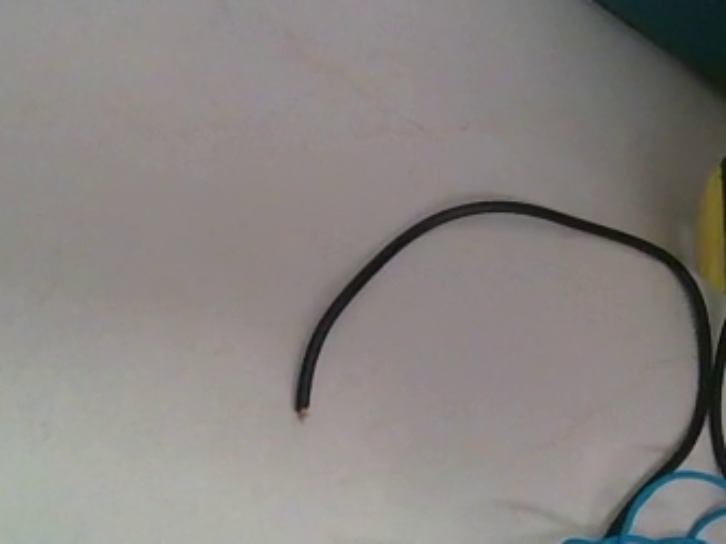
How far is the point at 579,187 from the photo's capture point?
24.7cm

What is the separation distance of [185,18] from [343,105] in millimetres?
44

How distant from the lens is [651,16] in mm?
261

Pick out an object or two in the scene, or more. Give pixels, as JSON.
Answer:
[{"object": "black cable", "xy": [484, 209]}]

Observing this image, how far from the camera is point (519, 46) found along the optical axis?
0.835 ft

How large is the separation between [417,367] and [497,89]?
8.7cm

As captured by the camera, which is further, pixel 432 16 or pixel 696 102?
pixel 696 102

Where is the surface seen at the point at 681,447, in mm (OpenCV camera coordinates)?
(90, 49, 232)

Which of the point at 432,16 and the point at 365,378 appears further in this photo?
the point at 432,16

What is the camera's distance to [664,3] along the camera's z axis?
0.829 ft

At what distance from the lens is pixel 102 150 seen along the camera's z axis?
0.199 metres

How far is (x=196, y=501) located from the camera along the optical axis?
18.3cm

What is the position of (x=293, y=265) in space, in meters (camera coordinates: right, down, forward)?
(-0.016, -0.001, 0.207)

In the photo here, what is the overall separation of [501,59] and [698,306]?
9.4 cm

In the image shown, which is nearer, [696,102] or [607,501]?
[607,501]

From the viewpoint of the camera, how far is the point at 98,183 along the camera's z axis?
0.197 m

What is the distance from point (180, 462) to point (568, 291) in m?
0.115

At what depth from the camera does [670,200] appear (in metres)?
0.259
